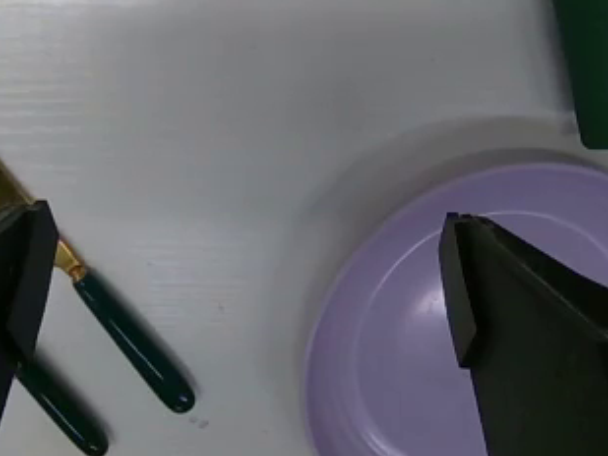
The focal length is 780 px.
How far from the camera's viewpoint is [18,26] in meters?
0.30

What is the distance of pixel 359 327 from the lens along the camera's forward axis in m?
0.36

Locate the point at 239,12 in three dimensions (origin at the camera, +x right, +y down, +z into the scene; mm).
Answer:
(-27, -89, 312)

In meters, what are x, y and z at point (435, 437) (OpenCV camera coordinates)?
(0.064, 0.102, 0.395)

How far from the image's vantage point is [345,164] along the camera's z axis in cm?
34.3

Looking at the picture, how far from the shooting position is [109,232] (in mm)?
337

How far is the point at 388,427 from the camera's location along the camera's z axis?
0.39 meters

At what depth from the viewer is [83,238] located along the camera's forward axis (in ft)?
1.10

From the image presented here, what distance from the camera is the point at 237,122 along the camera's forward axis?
329 millimetres

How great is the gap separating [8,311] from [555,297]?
0.09m

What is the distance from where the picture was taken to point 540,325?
10.5 cm

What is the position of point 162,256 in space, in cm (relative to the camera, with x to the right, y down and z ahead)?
(-6.3, 1.2, 34.4)

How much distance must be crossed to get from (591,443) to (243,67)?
25.5 cm

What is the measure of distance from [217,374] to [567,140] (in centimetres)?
19.4

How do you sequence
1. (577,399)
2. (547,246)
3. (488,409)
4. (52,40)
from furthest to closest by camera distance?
1. (547,246)
2. (52,40)
3. (488,409)
4. (577,399)

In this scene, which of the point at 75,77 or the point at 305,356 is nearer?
the point at 75,77

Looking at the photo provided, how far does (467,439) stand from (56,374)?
201mm

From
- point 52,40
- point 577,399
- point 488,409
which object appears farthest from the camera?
point 52,40

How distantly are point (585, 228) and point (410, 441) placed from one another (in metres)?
0.13

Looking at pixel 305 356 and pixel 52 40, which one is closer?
pixel 52 40

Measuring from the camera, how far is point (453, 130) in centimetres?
34.5

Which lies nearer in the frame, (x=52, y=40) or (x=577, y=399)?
(x=577, y=399)

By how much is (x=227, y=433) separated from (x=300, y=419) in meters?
0.04
